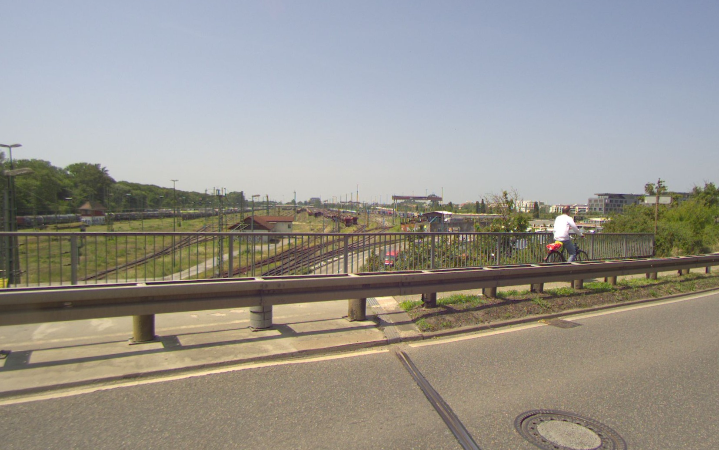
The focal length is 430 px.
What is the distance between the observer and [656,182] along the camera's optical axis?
1826 inches

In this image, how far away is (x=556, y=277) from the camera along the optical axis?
26.0 ft

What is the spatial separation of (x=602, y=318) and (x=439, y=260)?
19.4ft

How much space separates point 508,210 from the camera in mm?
20646

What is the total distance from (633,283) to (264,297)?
8513 millimetres

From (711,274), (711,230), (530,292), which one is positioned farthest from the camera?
(711,230)

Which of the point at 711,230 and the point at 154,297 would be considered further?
the point at 711,230

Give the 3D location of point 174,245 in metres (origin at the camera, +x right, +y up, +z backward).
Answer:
(-3.15, -0.34, -7.49)

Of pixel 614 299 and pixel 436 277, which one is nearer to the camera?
pixel 436 277

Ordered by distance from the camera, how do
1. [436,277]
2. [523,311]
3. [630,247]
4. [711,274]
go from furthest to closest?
[630,247], [711,274], [523,311], [436,277]

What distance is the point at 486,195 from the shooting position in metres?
19.9

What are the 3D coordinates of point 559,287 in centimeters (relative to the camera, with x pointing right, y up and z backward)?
(394, -118, -824)

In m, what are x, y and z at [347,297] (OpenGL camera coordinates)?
(-0.15, -0.92, -5.72)

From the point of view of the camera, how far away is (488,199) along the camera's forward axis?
65.8 feet

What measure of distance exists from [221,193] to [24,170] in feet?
126

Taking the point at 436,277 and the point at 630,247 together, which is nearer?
the point at 436,277

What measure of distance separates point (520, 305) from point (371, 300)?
98.6 inches

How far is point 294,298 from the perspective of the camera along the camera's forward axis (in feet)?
17.7

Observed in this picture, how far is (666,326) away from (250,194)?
136ft

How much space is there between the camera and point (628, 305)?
8025 mm

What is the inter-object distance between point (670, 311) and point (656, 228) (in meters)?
13.1

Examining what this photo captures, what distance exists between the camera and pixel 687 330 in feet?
19.9

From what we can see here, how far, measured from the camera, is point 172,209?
6348cm
